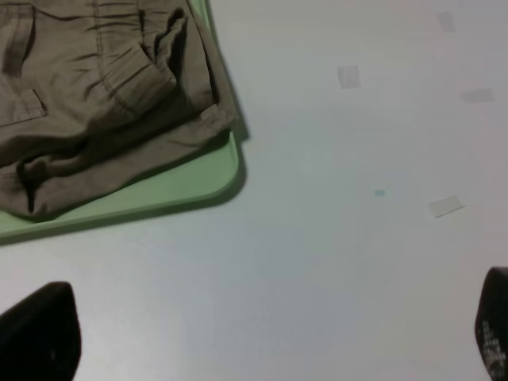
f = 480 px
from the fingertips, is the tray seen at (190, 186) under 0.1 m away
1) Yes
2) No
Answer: 2
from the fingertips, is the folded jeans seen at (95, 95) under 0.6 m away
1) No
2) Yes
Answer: 2
